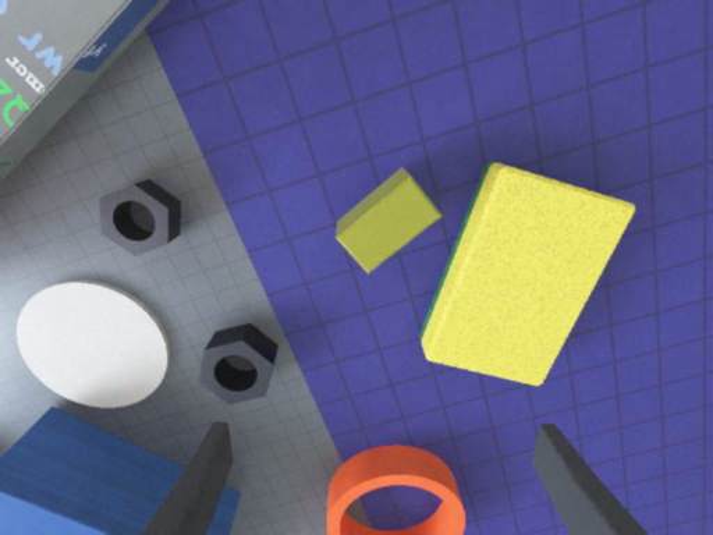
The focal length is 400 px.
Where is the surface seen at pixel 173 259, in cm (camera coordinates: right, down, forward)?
(-10.2, -0.4, 22.2)

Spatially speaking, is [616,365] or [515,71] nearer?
[515,71]

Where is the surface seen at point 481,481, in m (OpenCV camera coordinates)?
(0.090, 0.154, 0.287)

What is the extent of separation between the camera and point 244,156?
20.3 centimetres

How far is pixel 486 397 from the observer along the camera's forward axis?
0.26 m

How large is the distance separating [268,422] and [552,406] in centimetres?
18.8

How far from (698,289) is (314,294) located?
22.6cm

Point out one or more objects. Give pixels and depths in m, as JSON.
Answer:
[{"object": "nut", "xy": [231, 376], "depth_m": 0.240}, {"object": "block", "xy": [386, 220], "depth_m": 0.183}, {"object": "coaster", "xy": [93, 343], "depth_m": 0.235}, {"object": "sponge", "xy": [520, 273], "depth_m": 0.203}]

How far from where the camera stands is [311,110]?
0.643ft

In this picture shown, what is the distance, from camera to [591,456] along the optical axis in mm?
281

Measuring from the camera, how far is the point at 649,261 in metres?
0.23

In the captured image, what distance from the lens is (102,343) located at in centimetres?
23.5

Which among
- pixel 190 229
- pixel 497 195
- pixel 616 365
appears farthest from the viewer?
pixel 616 365

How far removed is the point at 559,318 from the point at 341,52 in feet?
0.57

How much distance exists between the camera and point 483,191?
0.653ft

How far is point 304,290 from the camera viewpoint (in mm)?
231

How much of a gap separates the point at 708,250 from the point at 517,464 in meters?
0.18

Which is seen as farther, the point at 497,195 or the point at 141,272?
the point at 141,272
